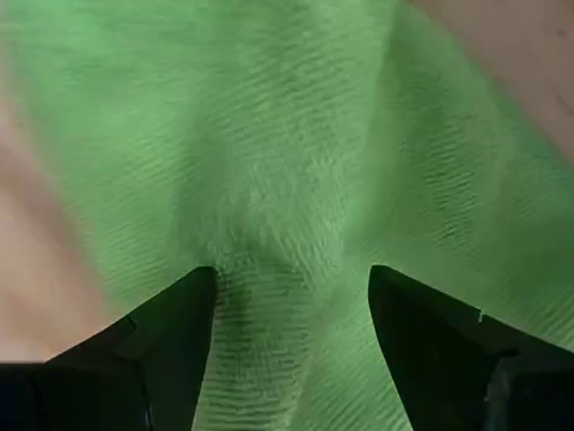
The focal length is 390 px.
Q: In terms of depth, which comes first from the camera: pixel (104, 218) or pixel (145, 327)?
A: pixel (145, 327)
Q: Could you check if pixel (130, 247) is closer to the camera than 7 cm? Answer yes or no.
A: no
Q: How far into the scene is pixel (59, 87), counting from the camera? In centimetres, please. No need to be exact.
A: 11 cm
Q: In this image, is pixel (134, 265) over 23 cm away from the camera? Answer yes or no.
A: no
